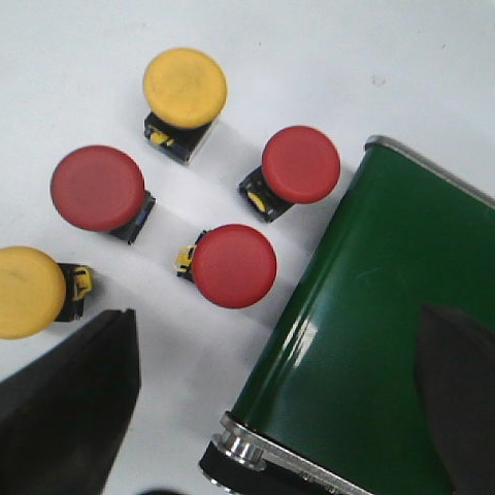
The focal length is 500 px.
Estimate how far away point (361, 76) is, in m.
0.330
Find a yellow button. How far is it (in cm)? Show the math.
Position in the image: (15, 286)
Edges: (14, 246), (14, 337)
Size in pixels = 337 - 246 = 91 px
Physical size: about 3.6 cm
Distance = focal length * physical size / size in pixels = 500 * 3.6 / 91 = 19.8 cm
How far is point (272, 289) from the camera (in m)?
0.301
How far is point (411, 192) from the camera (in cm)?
25.0
